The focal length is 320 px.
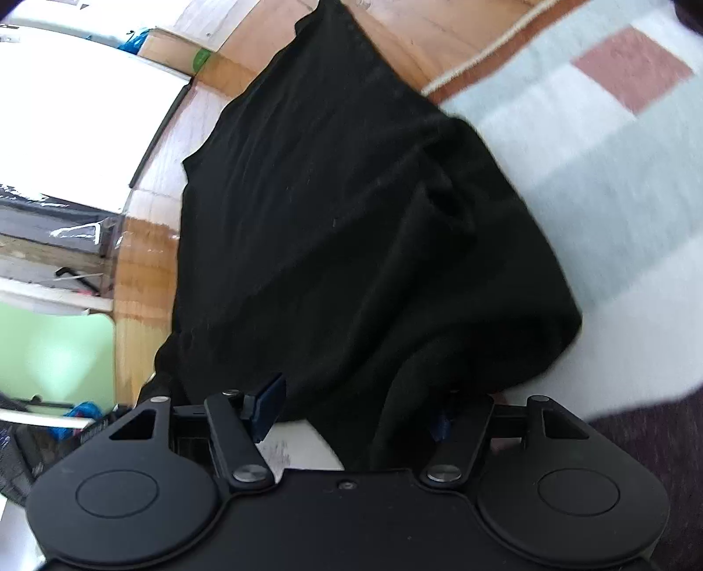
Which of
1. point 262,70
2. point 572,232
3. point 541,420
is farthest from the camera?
point 262,70

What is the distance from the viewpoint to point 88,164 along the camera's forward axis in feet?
3.711

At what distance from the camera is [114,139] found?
1058 mm

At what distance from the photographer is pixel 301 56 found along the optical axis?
33.8 centimetres

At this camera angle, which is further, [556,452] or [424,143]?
[424,143]

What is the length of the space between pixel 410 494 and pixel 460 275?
0.372 ft

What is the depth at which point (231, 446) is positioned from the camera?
0.066 m

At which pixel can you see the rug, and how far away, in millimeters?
(592, 154), 117 millimeters

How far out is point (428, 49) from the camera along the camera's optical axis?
204 millimetres

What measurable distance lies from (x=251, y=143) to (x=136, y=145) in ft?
4.055

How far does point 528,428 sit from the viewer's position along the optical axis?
69 mm

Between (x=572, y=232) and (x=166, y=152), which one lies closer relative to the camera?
(x=572, y=232)

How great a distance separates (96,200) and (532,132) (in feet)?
6.500

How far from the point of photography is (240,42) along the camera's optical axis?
0.624 m

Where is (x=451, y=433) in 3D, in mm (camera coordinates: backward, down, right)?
(-70, 32, 26)

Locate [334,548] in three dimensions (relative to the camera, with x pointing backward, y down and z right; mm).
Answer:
(-39, 37, -1)

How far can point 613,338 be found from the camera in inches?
4.15

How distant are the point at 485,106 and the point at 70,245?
2773 millimetres
